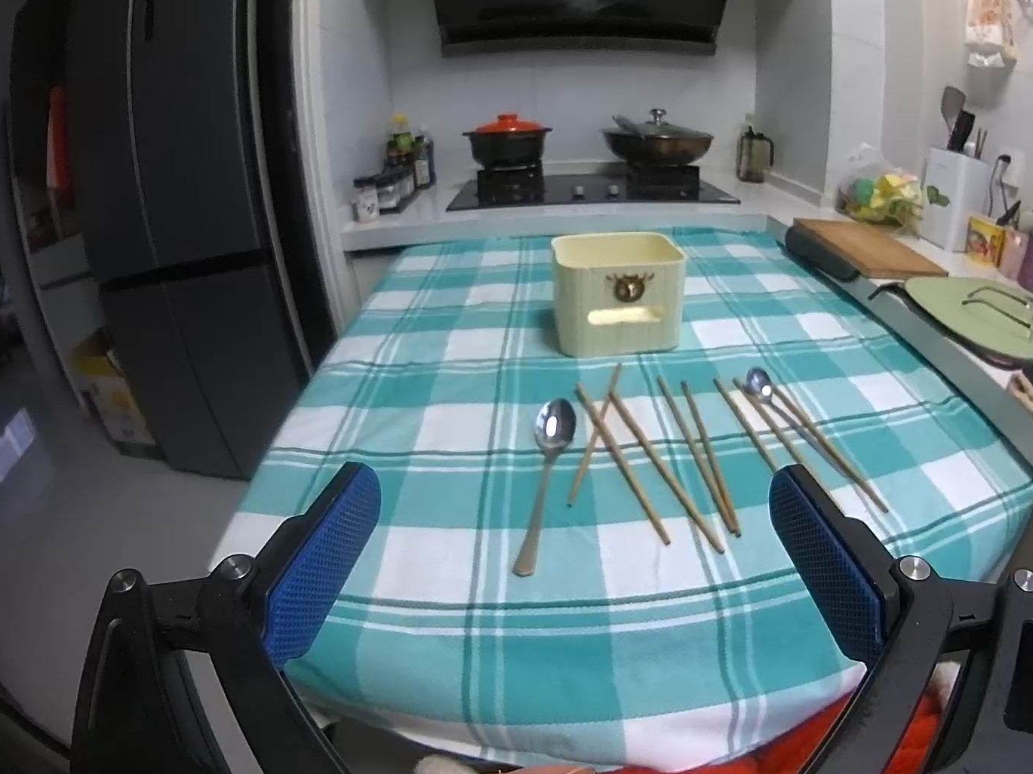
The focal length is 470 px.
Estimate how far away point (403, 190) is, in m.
1.172
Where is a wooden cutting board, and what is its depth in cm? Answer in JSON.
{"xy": [875, 252], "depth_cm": 74.0}
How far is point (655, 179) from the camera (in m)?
1.245
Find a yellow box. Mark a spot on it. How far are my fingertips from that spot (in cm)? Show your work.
Where the fingertips would meet: pixel (571, 456), depth ~ 13.1 cm
Yellow box: pixel (619, 287), depth ~ 55.3 cm
Ahead = object depth - fingertip depth = 55.3 - 13.1 = 42.2 cm
Right of the fingertips ~ 5.7 cm
Down from the fingertips ~ -9.2 cm
Straight-line distance = sqrt(ahead**2 + right**2 + down**2) = sqrt(42.2**2 + 5.7**2 + (-9.2)**2) = 43.6 cm
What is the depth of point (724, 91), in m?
1.419
